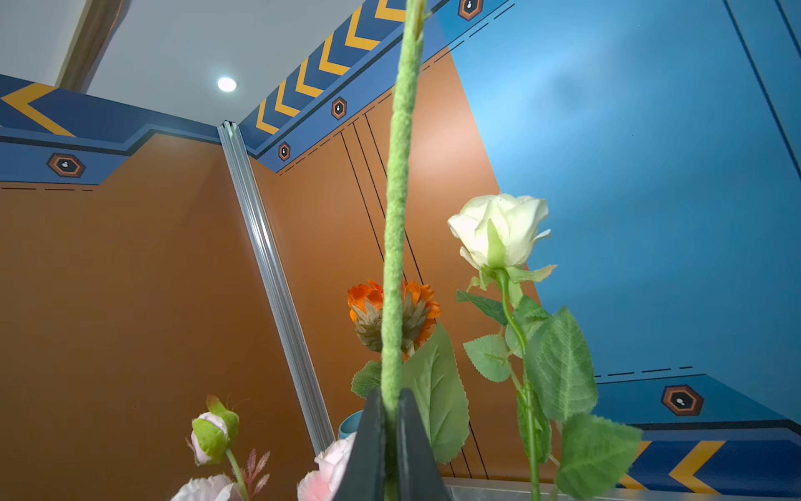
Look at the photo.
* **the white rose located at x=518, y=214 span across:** 6.4 cm
